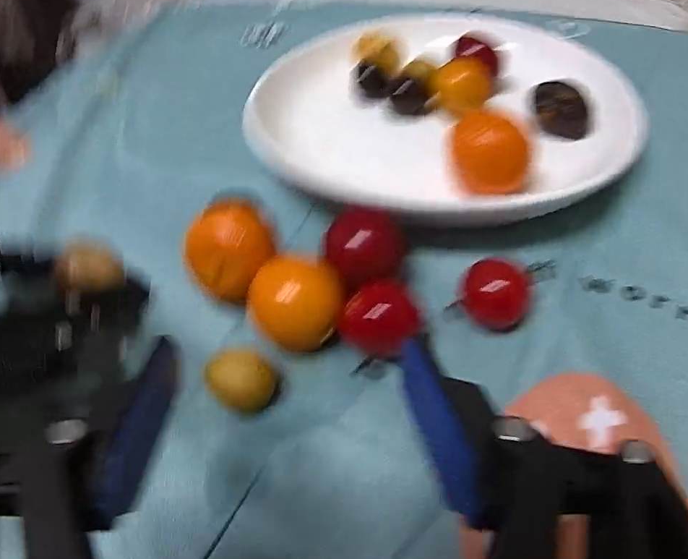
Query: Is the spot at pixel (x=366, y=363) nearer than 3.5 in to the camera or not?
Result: nope
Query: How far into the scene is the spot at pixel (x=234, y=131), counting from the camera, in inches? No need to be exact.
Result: around 12 in
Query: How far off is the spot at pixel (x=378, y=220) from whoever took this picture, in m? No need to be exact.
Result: around 0.19 m
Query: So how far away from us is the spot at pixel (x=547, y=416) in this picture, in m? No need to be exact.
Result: around 0.15 m
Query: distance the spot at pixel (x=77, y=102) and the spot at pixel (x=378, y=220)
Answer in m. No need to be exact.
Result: around 0.42 m
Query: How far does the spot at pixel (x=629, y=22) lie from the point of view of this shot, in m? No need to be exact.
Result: around 0.36 m
